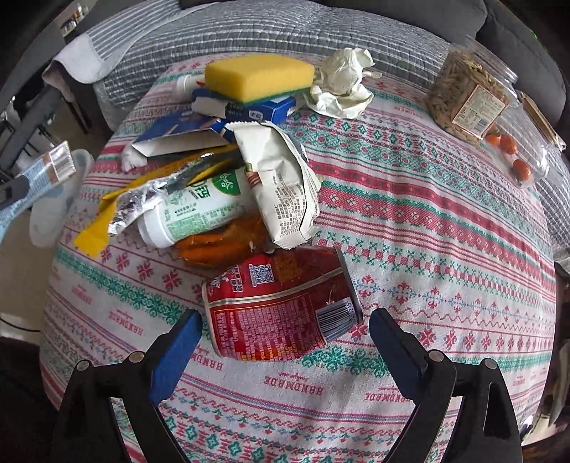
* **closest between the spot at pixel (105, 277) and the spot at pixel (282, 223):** the spot at pixel (282, 223)
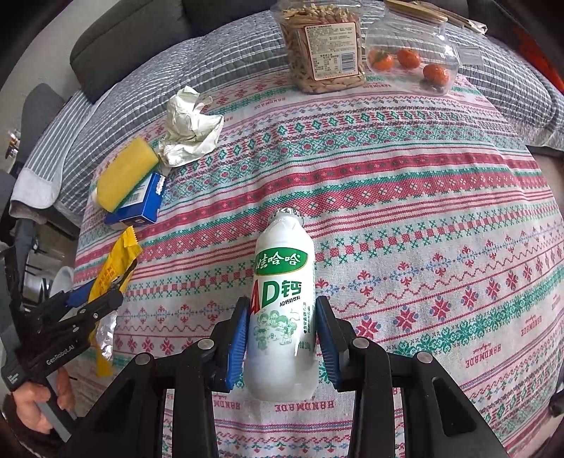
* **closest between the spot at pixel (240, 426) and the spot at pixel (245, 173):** the spot at pixel (240, 426)
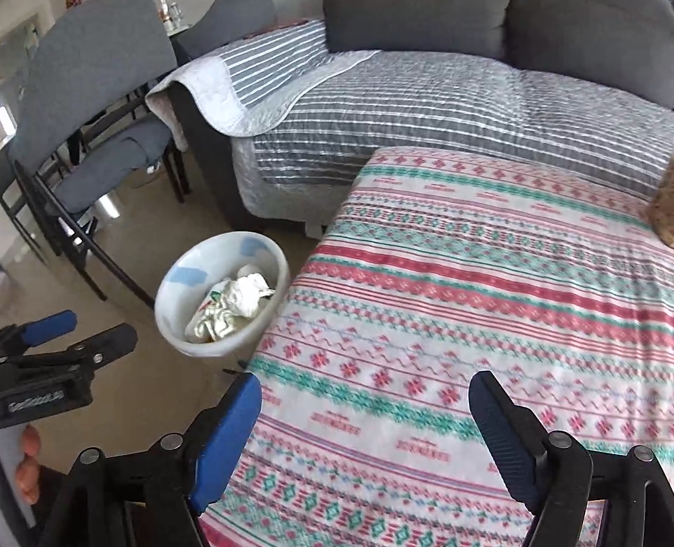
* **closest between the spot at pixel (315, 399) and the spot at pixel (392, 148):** the spot at pixel (315, 399)
